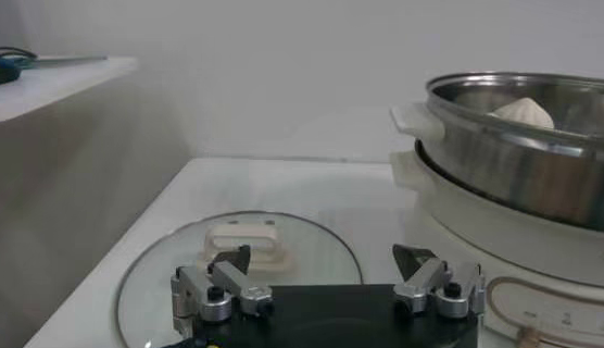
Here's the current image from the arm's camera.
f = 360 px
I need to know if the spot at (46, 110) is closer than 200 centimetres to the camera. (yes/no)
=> yes
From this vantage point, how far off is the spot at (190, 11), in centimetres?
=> 64.2 centimetres.
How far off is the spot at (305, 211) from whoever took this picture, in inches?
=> Around 22.5 inches.
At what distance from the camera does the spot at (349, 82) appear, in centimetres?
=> Approximately 67.5 centimetres.
